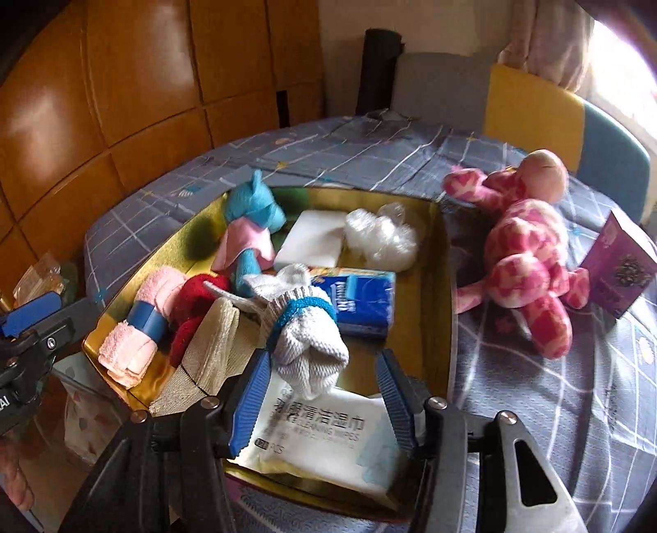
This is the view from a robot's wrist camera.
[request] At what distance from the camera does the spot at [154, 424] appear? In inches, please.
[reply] 2.4
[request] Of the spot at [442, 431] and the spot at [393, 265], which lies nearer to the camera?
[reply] spot at [442, 431]
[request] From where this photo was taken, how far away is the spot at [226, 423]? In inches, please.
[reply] 2.7
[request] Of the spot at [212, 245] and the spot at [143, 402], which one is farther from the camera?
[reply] spot at [212, 245]
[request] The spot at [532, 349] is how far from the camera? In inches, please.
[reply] 6.5
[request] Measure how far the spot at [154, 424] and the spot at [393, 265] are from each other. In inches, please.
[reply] 8.4
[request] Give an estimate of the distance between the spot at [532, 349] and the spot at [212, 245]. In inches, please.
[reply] 14.9
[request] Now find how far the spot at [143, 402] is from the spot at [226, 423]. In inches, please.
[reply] 6.5
